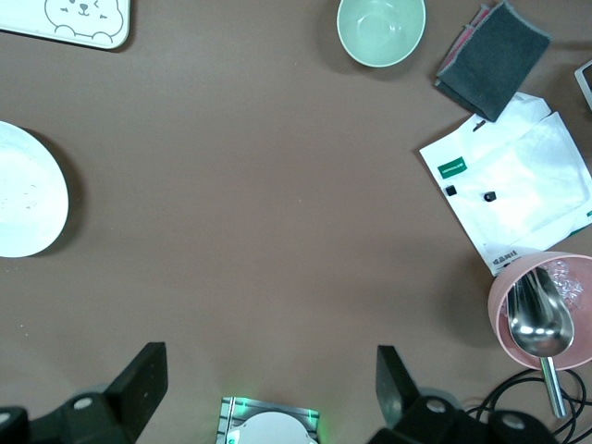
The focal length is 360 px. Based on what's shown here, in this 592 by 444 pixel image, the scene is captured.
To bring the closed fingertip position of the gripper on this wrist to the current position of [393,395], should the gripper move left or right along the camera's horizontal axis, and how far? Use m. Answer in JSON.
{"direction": "right", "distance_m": 0.043}

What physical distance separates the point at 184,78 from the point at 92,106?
0.514 ft

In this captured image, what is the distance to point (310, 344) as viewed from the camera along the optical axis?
67.0cm

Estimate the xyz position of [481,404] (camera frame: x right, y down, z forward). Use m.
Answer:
(0.360, 0.357, 0.698)

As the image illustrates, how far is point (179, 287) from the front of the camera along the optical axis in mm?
644

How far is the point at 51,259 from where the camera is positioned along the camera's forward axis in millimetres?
635

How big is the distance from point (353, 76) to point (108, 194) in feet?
1.47

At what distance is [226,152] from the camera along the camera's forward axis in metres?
0.58

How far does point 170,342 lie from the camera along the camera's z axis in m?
0.67

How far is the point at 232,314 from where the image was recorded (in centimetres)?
65.7

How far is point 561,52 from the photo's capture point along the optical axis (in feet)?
1.76

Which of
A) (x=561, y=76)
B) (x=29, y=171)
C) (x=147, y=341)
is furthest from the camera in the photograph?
(x=147, y=341)

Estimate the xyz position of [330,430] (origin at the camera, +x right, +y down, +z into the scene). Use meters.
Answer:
(0.065, 0.420, 0.720)

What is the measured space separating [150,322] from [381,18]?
2.111 ft

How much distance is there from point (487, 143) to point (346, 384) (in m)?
0.50

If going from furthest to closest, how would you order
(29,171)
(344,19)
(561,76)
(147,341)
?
(147,341) → (29,171) → (561,76) → (344,19)

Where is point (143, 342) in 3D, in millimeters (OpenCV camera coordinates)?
(-293, 226, 675)

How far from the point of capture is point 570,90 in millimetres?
550

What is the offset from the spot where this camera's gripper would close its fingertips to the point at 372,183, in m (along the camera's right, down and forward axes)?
(0.133, -0.126, 0.428)

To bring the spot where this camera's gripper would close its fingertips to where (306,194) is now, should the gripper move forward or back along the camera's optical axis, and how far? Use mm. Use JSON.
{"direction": "forward", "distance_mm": 434}

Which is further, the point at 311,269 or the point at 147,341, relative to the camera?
the point at 147,341

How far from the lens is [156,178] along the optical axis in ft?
1.95

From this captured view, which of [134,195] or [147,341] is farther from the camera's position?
[147,341]

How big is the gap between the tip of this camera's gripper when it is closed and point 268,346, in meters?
0.54

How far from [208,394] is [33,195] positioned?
18.93 inches

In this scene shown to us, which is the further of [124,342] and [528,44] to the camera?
[124,342]

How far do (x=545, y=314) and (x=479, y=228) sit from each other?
17.0 centimetres
